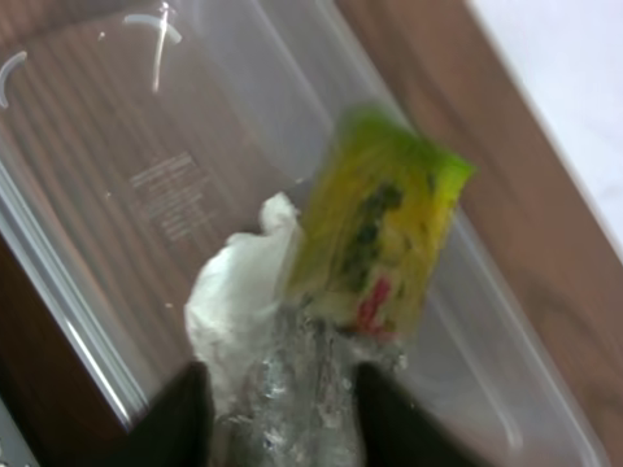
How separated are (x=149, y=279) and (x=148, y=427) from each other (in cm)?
14.6

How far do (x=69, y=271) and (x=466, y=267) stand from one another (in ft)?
0.78

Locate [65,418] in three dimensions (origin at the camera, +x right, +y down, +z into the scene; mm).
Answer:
(-110, 83, 179)

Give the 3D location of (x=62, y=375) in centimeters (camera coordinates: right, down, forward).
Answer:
(-11.3, 6.5, 18.1)

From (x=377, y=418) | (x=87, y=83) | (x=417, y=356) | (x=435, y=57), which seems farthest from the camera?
(x=435, y=57)

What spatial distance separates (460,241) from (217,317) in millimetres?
171

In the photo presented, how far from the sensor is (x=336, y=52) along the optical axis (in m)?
0.28

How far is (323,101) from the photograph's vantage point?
0.27 m

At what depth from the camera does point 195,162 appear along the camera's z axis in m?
0.23

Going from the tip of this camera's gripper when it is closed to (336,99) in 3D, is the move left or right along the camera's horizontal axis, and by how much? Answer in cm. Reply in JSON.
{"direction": "right", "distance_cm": 2.4}

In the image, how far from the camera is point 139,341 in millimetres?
198

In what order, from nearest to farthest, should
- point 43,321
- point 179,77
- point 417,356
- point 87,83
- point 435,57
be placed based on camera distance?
point 43,321 < point 87,83 < point 179,77 < point 417,356 < point 435,57

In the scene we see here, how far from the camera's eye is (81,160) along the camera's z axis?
20.1cm

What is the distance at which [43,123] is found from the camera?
19.7 centimetres

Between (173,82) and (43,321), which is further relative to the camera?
(173,82)

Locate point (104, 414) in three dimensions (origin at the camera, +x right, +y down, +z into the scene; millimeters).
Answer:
(-95, 83, 185)

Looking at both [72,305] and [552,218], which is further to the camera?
[552,218]

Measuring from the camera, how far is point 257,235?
231 mm

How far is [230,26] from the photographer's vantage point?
24.7 cm

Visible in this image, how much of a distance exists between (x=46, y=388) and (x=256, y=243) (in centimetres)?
11.8

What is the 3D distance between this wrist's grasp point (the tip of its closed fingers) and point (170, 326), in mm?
127

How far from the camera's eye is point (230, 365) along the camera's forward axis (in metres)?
0.20

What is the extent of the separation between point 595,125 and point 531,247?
0.315 ft

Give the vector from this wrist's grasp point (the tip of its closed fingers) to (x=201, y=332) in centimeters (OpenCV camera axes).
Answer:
(-4.6, 1.6, 11.3)

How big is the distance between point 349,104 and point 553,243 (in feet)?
0.61

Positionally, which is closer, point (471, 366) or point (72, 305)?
point (72, 305)

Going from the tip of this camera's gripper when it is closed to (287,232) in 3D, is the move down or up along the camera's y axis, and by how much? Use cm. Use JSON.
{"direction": "up", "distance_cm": 3.4}
